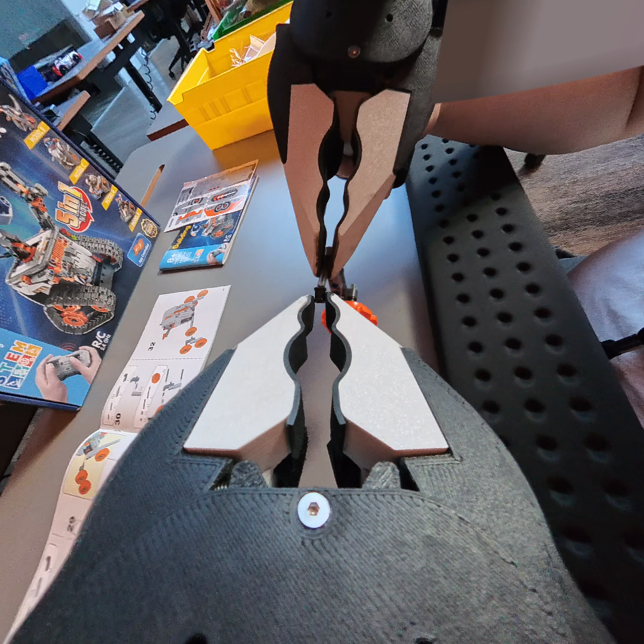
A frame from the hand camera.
which of the surface at column 555, row 284 and the surface at column 21, row 594 does the camera see from farther away
surface at column 21, row 594

Do you think the surface at column 103, row 422 or the surface at column 620, row 108 is closer to the camera?
surface at column 620, row 108

depth check: the surface at column 48, row 290 vs the surface at column 536, row 318, which is farther
surface at column 48, row 290

